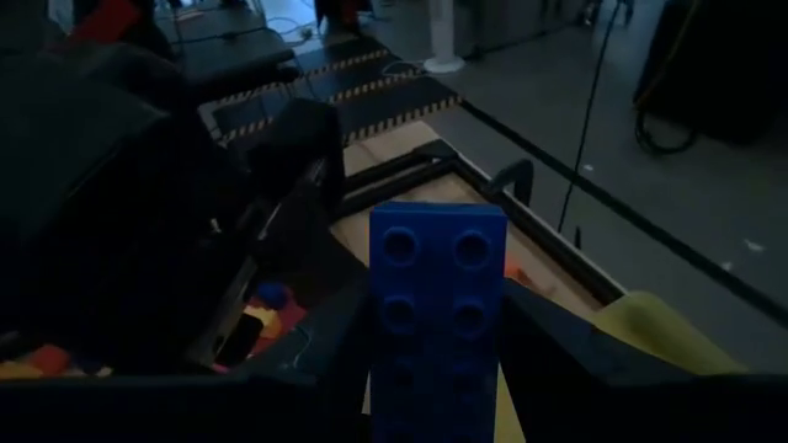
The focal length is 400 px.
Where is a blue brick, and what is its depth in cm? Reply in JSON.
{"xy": [436, 241], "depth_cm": 9.2}
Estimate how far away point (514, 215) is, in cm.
60.4
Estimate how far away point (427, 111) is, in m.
2.518
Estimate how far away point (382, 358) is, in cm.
9.8
